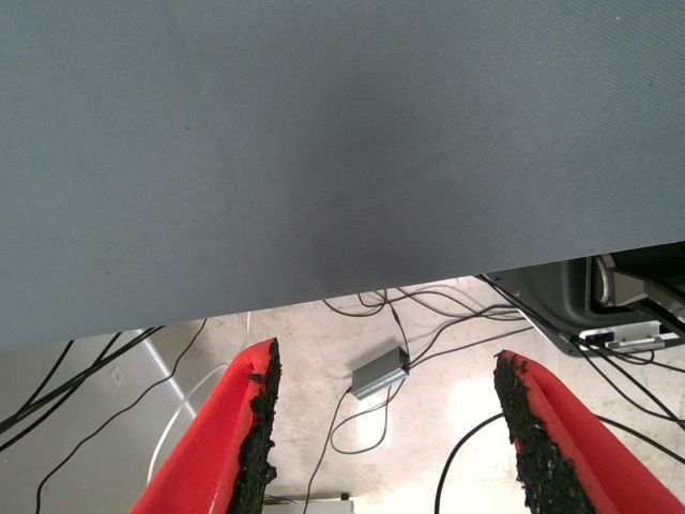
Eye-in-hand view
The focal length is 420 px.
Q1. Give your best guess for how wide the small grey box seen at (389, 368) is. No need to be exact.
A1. 0.1 m.

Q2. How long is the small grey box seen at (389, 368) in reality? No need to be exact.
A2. 0.2 m.

